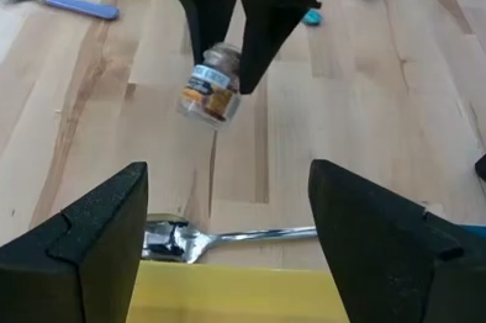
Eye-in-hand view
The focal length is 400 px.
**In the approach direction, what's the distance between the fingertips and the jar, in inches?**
The jar: 6.4 inches.

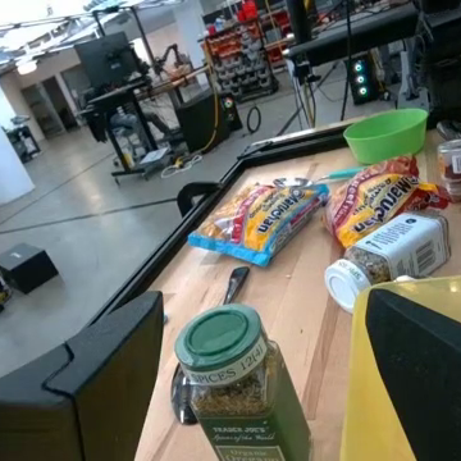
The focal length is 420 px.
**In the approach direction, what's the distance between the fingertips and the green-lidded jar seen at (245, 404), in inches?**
The green-lidded jar seen at (245, 404): 2.6 inches.

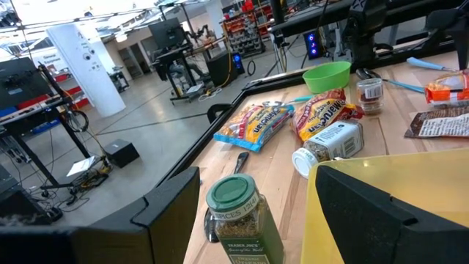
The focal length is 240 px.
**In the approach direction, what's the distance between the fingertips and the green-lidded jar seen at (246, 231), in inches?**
The green-lidded jar seen at (246, 231): 2.6 inches.

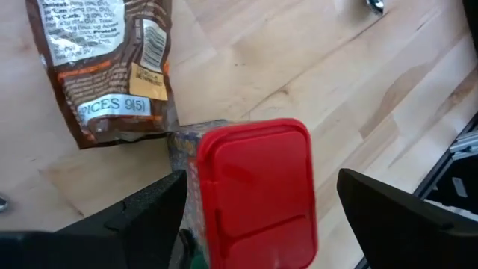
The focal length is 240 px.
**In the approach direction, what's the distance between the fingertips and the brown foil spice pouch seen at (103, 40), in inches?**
The brown foil spice pouch: 1.2 inches.

